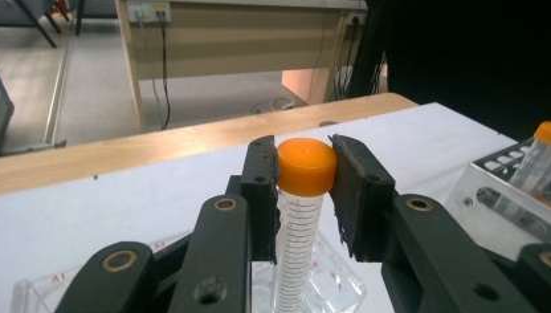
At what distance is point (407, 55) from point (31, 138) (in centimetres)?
188.9

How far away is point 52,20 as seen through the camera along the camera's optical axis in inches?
119.08

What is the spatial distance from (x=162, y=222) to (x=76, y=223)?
0.073 meters

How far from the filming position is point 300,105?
2.084 meters

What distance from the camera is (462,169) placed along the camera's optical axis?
1.274 ft

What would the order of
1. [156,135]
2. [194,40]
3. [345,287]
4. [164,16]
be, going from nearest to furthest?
1. [345,287]
2. [156,135]
3. [164,16]
4. [194,40]

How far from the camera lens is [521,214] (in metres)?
0.243

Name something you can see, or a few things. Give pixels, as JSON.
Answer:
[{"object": "orange cap", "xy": [307, 165]}]

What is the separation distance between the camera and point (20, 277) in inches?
8.18

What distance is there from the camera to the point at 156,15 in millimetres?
1246

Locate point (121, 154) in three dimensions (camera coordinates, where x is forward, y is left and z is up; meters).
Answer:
(0.366, 0.198, 0.003)

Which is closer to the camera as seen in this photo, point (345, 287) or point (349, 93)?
point (345, 287)

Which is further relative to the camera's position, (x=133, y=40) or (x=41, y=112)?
(x=41, y=112)

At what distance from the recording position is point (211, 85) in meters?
2.221

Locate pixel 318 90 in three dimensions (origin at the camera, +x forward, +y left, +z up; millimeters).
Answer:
(1938, -289, 441)

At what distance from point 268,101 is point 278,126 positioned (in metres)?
1.672

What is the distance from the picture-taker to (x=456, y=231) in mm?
62

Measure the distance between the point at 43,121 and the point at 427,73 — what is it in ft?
6.559
